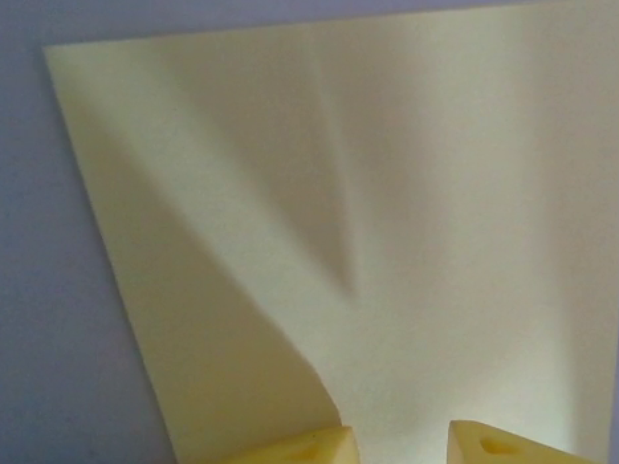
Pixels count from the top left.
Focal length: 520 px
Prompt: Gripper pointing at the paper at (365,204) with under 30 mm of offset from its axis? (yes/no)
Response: no

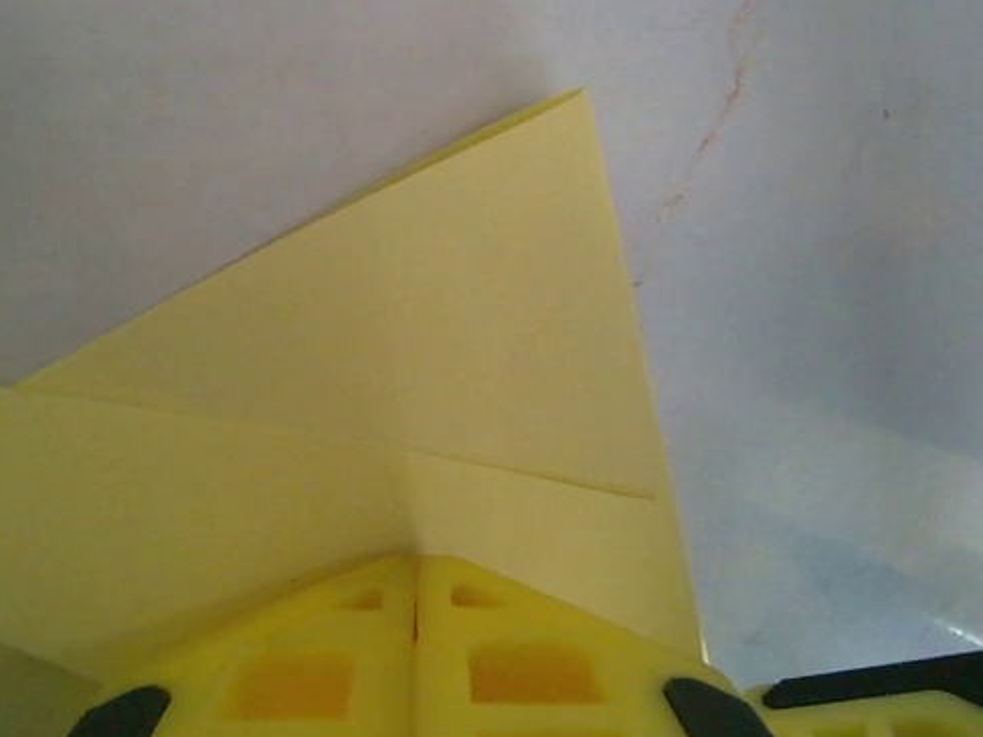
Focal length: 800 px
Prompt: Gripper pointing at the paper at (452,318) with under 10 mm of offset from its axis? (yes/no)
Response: no

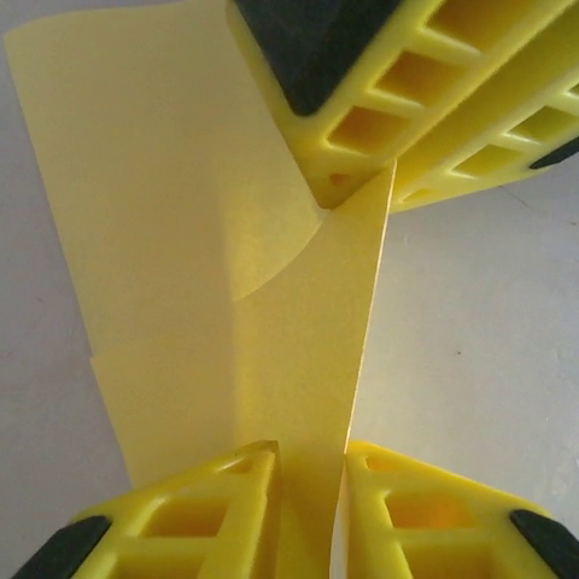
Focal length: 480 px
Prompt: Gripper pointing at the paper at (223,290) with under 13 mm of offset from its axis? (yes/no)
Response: no

